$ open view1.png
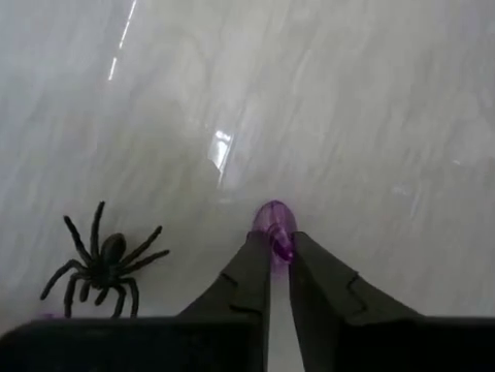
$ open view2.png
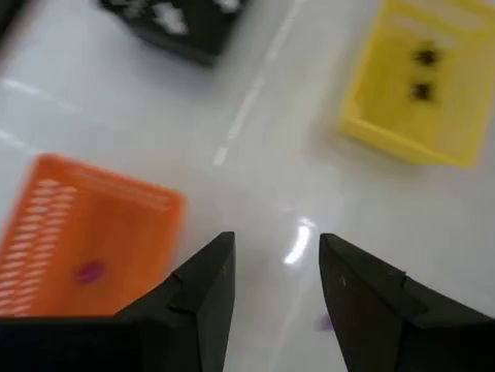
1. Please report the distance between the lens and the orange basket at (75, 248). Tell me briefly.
0.281 meters or so.
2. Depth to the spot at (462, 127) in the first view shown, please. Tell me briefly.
0.127 meters.
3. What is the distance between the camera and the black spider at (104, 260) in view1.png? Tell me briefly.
About 0.094 meters from the camera.
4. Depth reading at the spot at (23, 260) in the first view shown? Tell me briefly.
About 0.091 meters.
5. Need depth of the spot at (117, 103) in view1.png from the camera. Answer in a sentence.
The spot at (117, 103) in view1.png sits about 0.095 meters away.
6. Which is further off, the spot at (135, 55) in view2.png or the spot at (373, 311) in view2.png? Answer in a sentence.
The spot at (135, 55) in view2.png is more distant.
